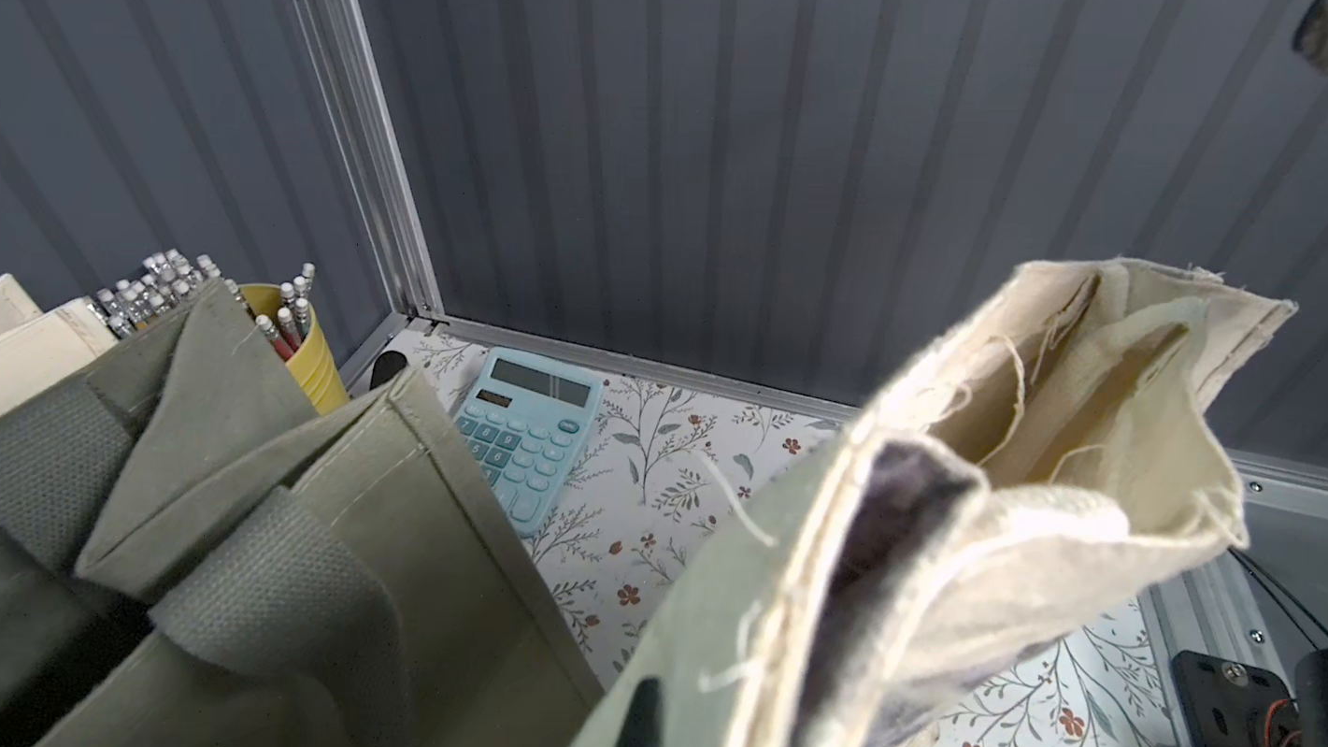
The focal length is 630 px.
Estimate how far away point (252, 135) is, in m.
0.480
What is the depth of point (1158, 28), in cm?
40.8
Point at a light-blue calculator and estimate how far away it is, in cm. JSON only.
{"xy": [530, 408], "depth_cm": 56.0}
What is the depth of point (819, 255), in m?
0.572
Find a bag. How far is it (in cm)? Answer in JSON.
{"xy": [119, 703], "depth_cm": 15.5}
